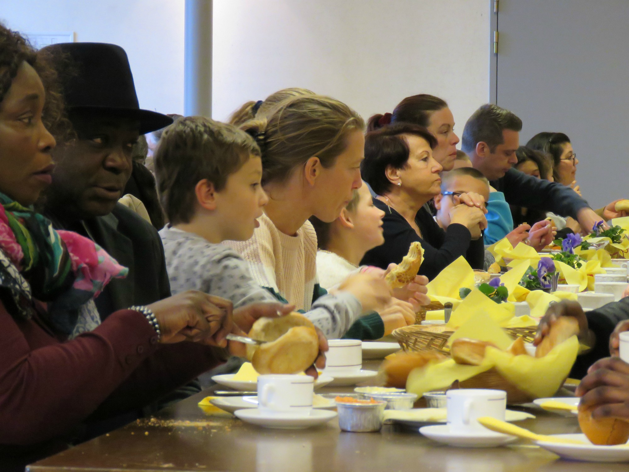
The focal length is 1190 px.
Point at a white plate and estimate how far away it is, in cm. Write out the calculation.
Position in the image: (253, 402)
Opposite edges: (209, 401), (335, 405)
Apparent span = sqrt((335 - 209)^2 + (405 - 401)^2) = 126 px
Actual span: about 18.7 cm
Depth = focal length * actual span / apparent span = 1190 * 18.7 / 126 = 176.6 cm
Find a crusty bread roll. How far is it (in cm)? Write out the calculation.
Position in the image: (283, 345)
Opposite edges: (246, 353), (318, 336)
Apparent span = sqrt((318 - 246)^2 + (353 - 336)^2) = 74 px
Actual span: about 11.4 cm
Depth = focal length * actual span / apparent span = 1190 * 11.4 / 74 = 183.3 cm
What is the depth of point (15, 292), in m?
1.706
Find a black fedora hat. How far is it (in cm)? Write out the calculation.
Position in the image: (102, 81)
Opposite edges: (50, 45), (162, 127)
Apparent span = sqrt((162 - 50)^2 + (127 - 45)^2) = 139 px
Actual span: about 27.1 cm
Depth = focal length * actual span / apparent span = 1190 * 27.1 / 139 = 232.0 cm
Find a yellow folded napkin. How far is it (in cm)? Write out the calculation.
Position in the image: (503, 362)
Opposite edges: (410, 373), (575, 359)
Apparent span = sqrt((575 - 410)^2 + (373 - 359)^2) = 166 px
Actual span: about 24.8 cm
Depth = focal length * actual span / apparent span = 1190 * 24.8 / 166 = 177.8 cm
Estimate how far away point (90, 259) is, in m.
1.896
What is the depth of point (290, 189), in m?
2.922
